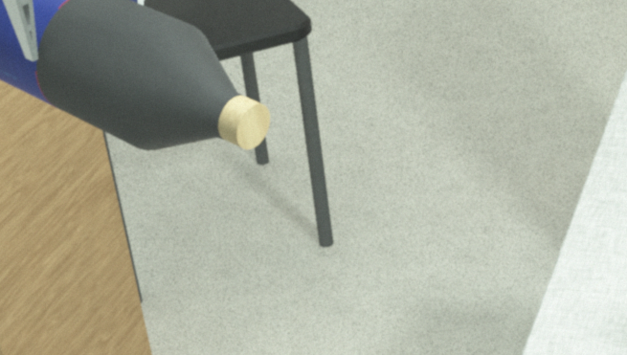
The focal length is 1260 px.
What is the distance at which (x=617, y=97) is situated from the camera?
1.32 meters

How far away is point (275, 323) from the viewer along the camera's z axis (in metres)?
2.22

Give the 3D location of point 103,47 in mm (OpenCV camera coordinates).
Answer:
(-133, -83, 805)

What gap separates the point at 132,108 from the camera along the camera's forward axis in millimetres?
796

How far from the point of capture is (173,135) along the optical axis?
0.80 metres

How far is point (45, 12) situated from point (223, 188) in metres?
1.83

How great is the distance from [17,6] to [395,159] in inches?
75.64

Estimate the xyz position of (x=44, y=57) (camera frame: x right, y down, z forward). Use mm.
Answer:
(-176, -78, 833)

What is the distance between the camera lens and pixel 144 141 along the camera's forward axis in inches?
32.11

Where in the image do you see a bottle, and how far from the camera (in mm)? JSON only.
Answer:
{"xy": [95, 56], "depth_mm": 806}

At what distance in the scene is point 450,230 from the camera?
7.931 feet

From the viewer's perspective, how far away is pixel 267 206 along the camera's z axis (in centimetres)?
257.6

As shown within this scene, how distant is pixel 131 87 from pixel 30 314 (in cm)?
92.7

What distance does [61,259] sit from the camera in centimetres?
171.2

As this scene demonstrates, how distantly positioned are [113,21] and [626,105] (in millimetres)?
668
